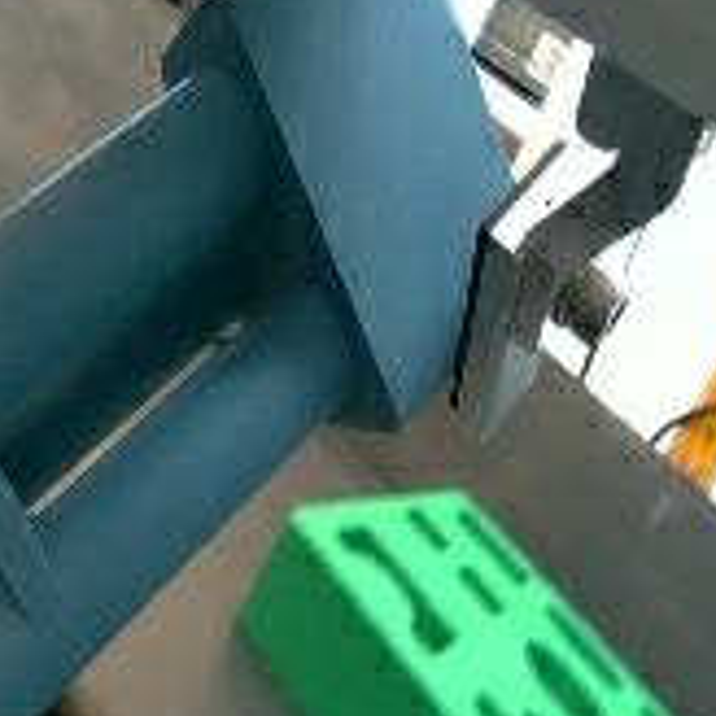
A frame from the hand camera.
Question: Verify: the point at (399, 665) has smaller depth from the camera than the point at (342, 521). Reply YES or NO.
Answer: YES

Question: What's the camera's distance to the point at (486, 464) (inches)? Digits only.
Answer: 21.3

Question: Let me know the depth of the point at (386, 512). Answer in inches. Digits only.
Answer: 14.6

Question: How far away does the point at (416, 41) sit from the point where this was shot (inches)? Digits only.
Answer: 5.0

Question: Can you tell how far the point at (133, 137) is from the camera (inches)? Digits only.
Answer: 4.3

